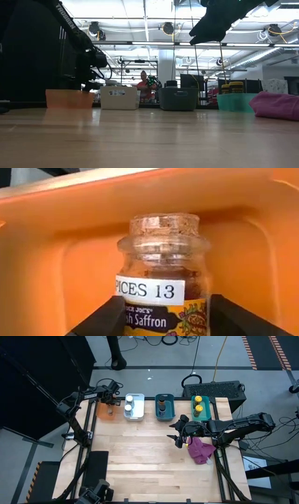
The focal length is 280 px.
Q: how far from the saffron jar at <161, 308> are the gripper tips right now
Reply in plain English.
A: It's 1.8 cm.
